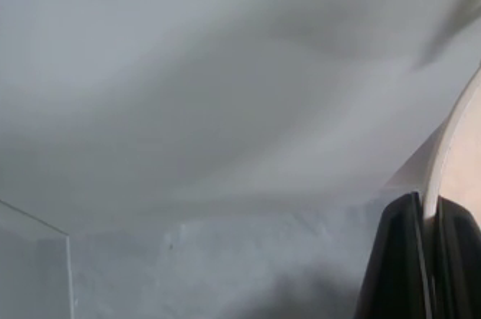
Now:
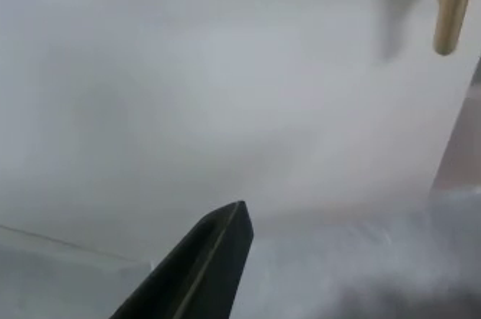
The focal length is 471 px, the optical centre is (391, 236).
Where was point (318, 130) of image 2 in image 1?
[327, 119]
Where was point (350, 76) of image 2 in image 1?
[382, 77]
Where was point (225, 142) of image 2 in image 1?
[239, 119]
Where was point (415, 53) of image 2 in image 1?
[442, 67]
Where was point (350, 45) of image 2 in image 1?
[399, 52]
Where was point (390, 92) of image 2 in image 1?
[404, 95]
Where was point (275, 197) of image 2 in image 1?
[247, 178]
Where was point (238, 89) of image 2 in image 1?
[285, 73]
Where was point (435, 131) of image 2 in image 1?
[418, 133]
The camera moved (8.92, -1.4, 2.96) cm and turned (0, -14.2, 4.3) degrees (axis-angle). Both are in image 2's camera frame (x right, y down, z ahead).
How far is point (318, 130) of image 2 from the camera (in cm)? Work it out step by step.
In image 1: (327, 119)
Lens distortion: small
Corrected for the turn = (327, 119) rotated by (0, 14.2, -4.3) degrees = (436, 120)
Shift in x = 436 - 318 = 118 px
Pixels from centre = 436 - 391 = 45 px
Depth = (focal length · move right - pixels from centre · move ahead) / shift = (471 · 8.92 - 45 · 2.96) / 118 = (4201.32 - 133.2) / 118 = 4068.12 / 118 = 34.5 cm
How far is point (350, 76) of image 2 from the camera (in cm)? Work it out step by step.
In image 1: (382, 77)
Lens distortion: small
Corrected for the turn = (382, 77) rotated by (0, 14.2, -4.3) degrees = (488, 70)
Shift in x = 488 - 350 = 138 px
Pixels from centre = 488 - 391 = 97 px
Depth = (focal length · move right - pixels from centre · move ahead) / shift = (471 · 8.92 - 97 · 2.96) / 138 = (4201.32 - 287.12) / 138 = 3914.2 / 138 = 28.4 cm
